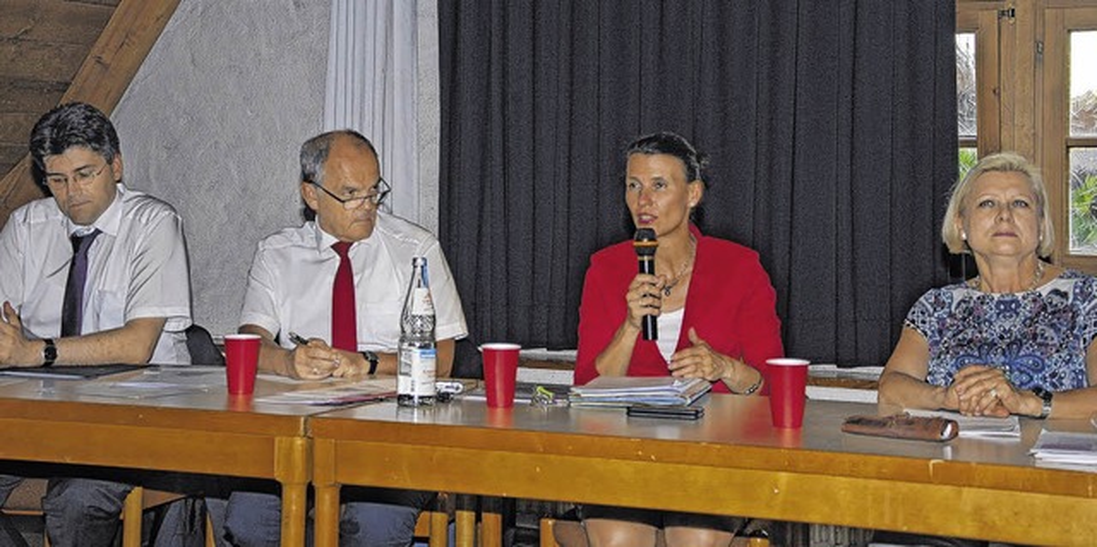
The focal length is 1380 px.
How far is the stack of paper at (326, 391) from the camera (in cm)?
287.1
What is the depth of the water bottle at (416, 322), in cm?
276.6
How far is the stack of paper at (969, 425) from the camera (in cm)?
250.4
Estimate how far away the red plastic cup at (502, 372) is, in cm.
272.3
